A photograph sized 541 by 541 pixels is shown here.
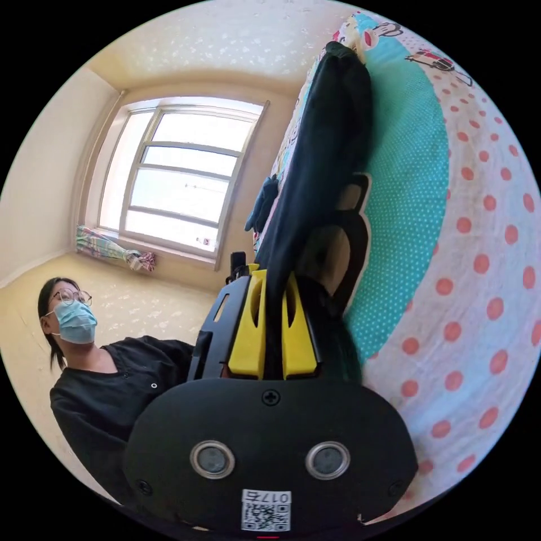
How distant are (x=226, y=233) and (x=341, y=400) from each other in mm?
1490

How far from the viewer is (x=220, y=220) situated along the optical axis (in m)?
1.394

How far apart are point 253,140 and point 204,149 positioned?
0.541m

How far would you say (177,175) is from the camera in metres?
1.317

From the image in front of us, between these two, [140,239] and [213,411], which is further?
[140,239]

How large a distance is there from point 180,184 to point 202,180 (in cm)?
24.4

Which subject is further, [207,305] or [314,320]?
[207,305]

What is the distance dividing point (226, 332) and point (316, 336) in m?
0.043

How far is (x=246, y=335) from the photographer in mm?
72

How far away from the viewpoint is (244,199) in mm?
1301

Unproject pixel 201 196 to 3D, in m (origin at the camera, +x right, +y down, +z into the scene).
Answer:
(-0.678, -0.820, 1.428)

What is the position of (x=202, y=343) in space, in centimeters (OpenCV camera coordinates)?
(-3.2, 3.2, 6.9)

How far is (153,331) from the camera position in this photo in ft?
2.872

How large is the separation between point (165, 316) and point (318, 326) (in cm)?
128.6

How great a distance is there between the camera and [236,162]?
1238 mm

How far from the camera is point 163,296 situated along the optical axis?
123.3cm

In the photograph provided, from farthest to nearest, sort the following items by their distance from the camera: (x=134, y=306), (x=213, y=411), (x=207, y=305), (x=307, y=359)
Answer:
(x=207, y=305) > (x=134, y=306) > (x=307, y=359) > (x=213, y=411)

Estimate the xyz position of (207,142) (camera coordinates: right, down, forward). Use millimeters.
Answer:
(-624, -1396, 1231)

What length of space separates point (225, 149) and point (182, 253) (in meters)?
1.152

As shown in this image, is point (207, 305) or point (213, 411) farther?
point (207, 305)

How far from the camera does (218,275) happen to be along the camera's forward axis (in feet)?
5.090

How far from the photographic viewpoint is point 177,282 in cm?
151.6

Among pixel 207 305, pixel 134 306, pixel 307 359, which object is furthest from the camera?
pixel 207 305
